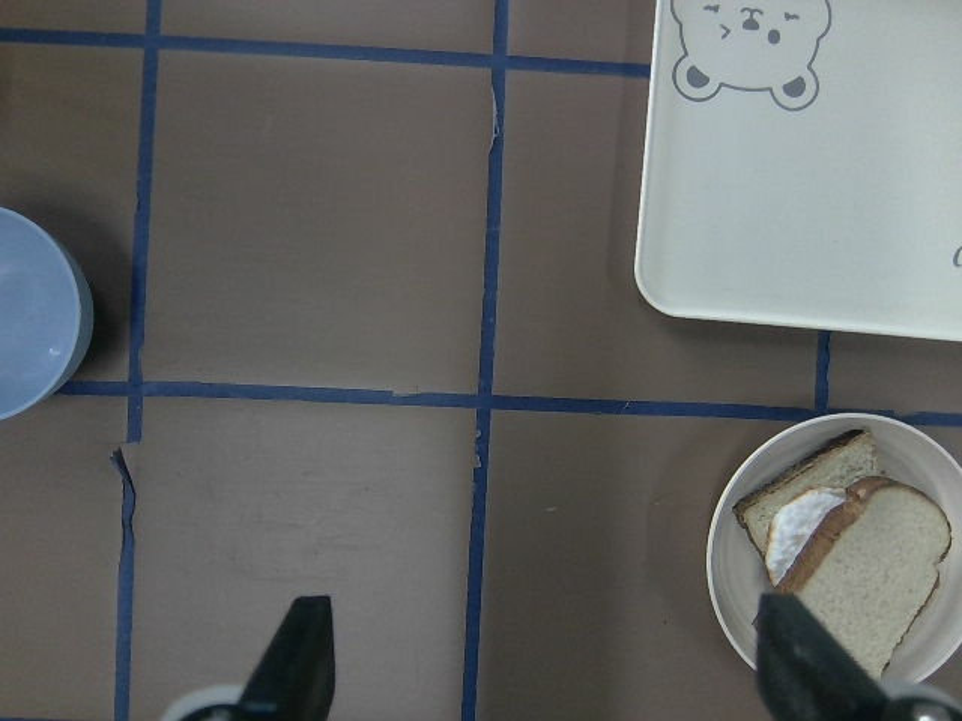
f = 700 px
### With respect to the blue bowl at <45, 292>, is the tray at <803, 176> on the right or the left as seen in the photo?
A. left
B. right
B. right

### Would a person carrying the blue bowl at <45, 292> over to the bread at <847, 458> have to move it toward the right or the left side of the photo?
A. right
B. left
A. right

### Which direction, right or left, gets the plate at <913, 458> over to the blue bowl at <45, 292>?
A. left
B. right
A. left

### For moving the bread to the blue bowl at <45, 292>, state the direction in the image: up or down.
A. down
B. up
B. up

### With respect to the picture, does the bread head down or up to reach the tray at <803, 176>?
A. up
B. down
A. up

